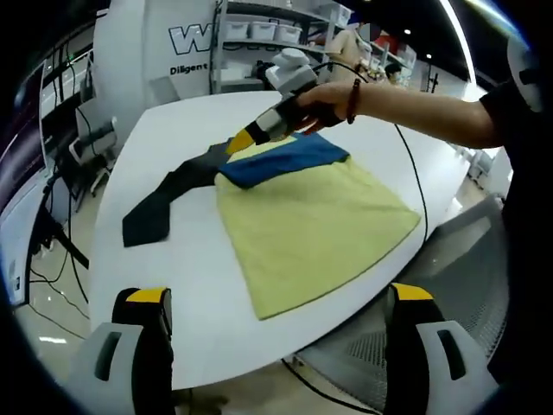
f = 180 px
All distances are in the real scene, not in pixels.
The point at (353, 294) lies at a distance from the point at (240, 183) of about 0.258 meters.
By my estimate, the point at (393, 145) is 0.619 meters from the camera.
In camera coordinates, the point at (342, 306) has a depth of 0.194 meters.
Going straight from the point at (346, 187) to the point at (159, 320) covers 0.373 meters.
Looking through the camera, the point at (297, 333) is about 0.169 meters away.
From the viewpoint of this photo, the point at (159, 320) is 0.063 meters away.
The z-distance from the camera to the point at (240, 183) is 0.325 meters.
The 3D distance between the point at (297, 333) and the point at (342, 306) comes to 0.065 meters.
